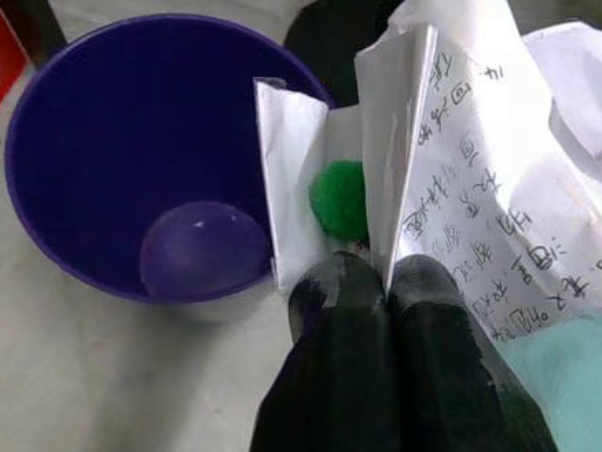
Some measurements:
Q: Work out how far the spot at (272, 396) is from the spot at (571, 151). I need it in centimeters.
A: 8.6 centimeters
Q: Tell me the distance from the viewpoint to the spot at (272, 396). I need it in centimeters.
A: 6.6 centimeters
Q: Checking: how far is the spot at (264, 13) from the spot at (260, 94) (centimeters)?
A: 88.3 centimeters
